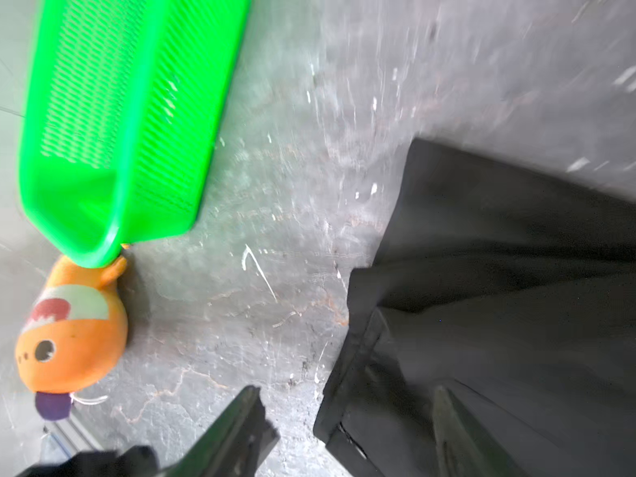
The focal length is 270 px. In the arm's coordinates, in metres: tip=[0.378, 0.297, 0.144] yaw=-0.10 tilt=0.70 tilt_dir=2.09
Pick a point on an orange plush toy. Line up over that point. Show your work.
Orange plush toy: pixel (70, 337)
Where the gripper would land: (424, 328)
Gap right in the picture ≈ -0.381 m
Gap up in the picture ≈ -0.031 m
Picture right, in the arm's axes = (cos(yaw), sin(yaw)) = (cos(-0.10), sin(-0.10)) = (0.995, -0.100)
Picture up, in the arm's axes = (-sin(yaw), cos(yaw)) = (0.100, 0.995)
Move = gap right × picture right + gap up × picture up = -0.381 × (0.995, -0.100) + (-0.031) × (0.100, 0.995) = (-0.382, 0.007) m
Target = tip + move = (0.378, 0.297) + (-0.382, 0.007) = (-0.004, 0.304) m
Length of the move = √((-0.382)² + 0.007²) = 0.382 m
Lined up already (within 0.02 m)? 0.382 ≥ 0.02, so no
